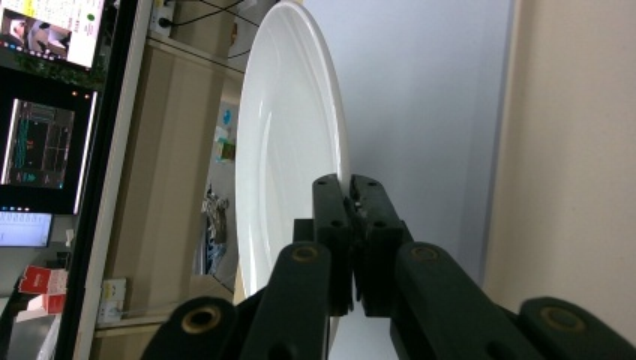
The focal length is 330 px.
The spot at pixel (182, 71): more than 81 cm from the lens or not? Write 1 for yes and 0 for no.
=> 1
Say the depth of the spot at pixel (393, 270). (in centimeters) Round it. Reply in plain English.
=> The spot at pixel (393, 270) has a depth from the camera of 8 cm.
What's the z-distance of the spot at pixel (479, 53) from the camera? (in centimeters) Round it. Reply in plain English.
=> The range from the camera to the spot at pixel (479, 53) is 19 cm.
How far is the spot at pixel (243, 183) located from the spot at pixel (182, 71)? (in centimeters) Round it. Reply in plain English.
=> Going straight from the spot at pixel (243, 183) to the spot at pixel (182, 71) covers 139 cm.
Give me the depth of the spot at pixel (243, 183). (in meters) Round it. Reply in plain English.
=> The depth of the spot at pixel (243, 183) is 0.26 m.
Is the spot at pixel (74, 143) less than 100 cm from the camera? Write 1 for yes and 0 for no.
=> 0
